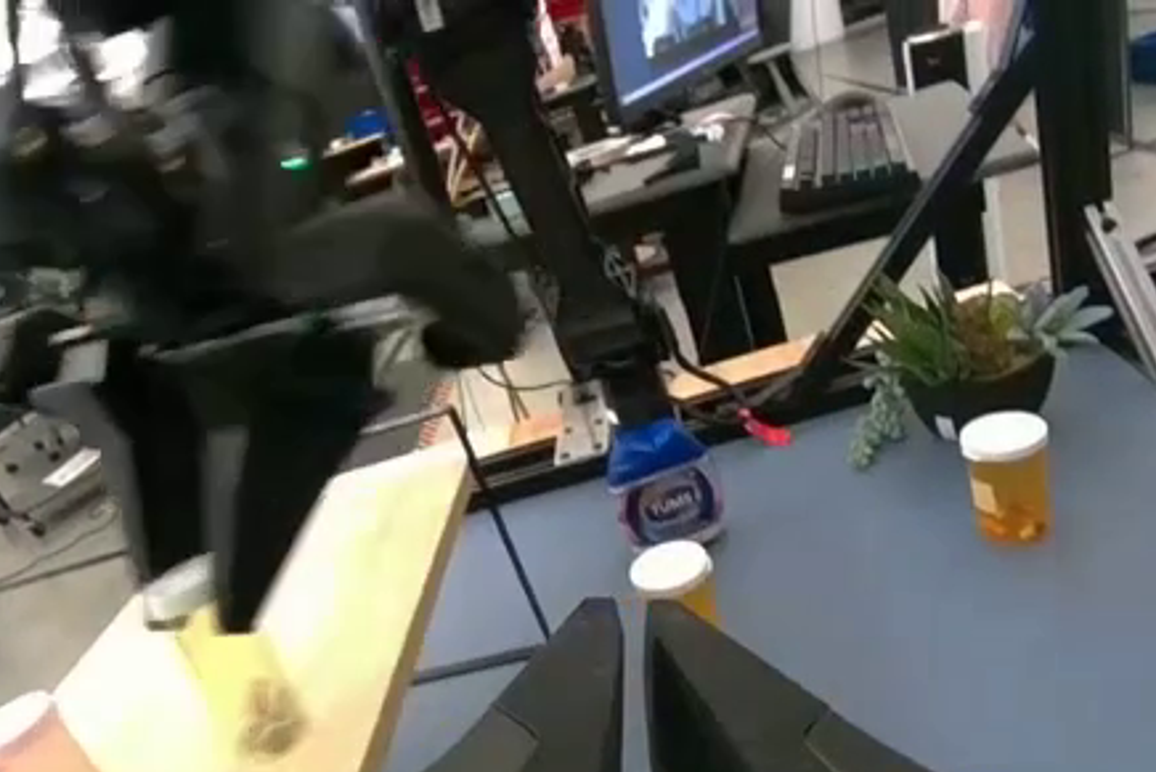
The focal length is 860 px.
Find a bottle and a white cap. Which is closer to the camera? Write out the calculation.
Bottle: pixel (661, 478), depth ≈ 58.0 cm
White cap: pixel (1003, 436), depth ≈ 48.6 cm
Depths: 48.6 < 58.0
Closer: white cap
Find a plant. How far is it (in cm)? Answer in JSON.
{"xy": [950, 340], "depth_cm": 56.5}
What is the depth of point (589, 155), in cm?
131.6
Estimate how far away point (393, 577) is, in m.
0.405
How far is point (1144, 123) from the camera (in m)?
3.424
